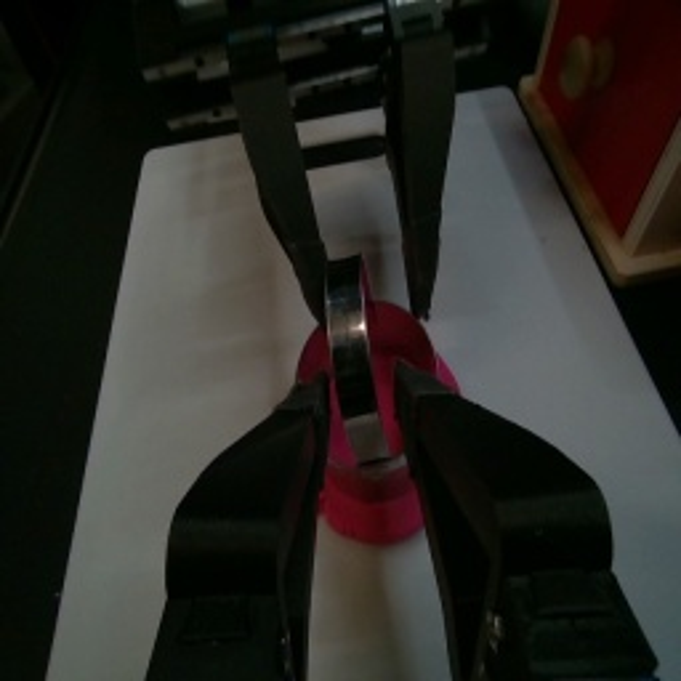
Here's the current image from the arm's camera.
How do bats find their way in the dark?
Many bats use echolocation, making sounds and listening for the echoes.
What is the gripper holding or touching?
A shiny metal ring
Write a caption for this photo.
A metal ring is held above a pink container by a robot gripper.
Hey, which is nearer the camera, the surface at (158, 248) or the cutter @ (349, 333)? Reply in plain English.
The nearer one is the cutter @ (349, 333).
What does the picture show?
Black gripper fingers are around a shiny metal ring over a pink container on a white board, with another pair of dark gripper fingers opposite and a red and wooden object at the right.
